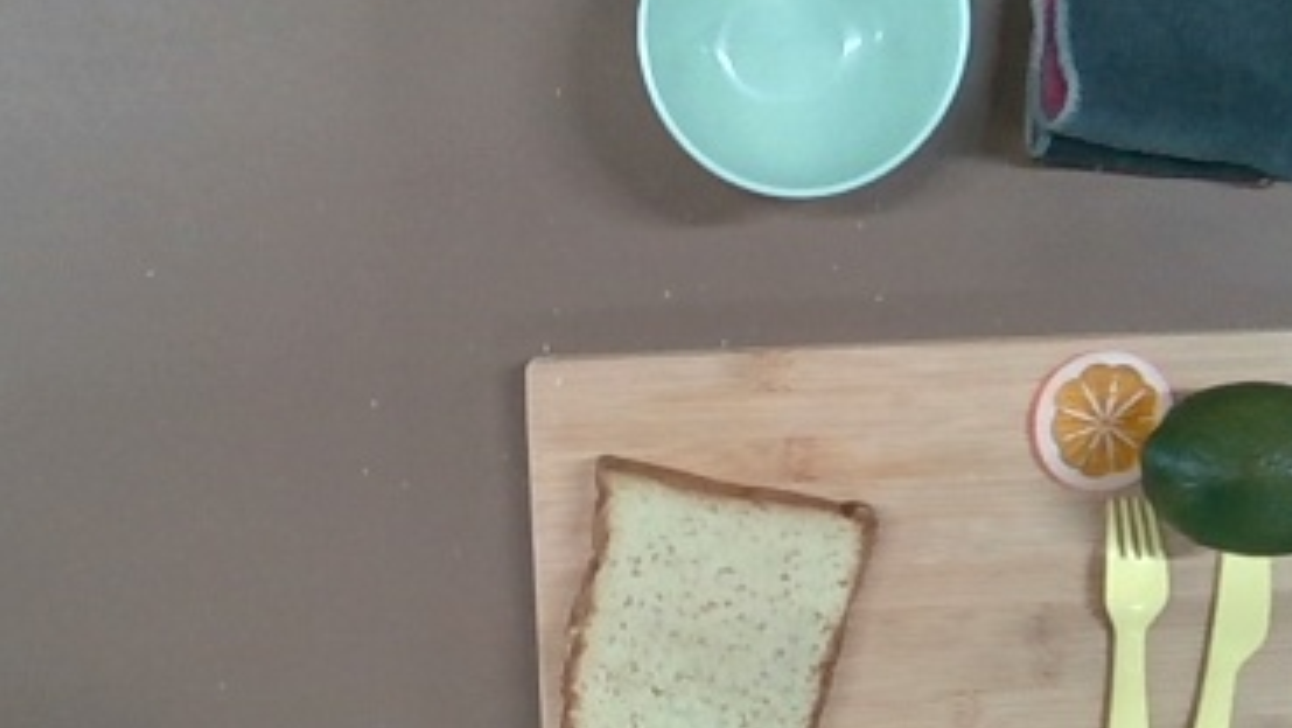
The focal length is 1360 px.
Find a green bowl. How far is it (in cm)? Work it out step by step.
Position in the image: (807, 26)
Endpoints: (638, 28), (968, 28)
Apparent span = 968 - 638 = 330 px
Actual span ≈ 12.0 cm
Distance from the camera = focal length · actual span / apparent span = 1360 · 12.0 / 330 = 49.5 cm
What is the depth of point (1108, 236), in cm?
55.3
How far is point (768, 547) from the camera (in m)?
0.550
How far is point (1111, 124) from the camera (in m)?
0.510
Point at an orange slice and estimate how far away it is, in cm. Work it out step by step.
Position in the image: (1094, 418)
Endpoints: (1066, 485), (1123, 353)
Apparent span = √((1123 - 1066)² + (485 - 353)²) = 144 px
Actual span ≈ 5.8 cm
Distance from the camera = focal length · actual span / apparent span = 1360 · 5.8 / 144 = 54.8 cm
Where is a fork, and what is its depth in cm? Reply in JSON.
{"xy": [1132, 533], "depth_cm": 55.6}
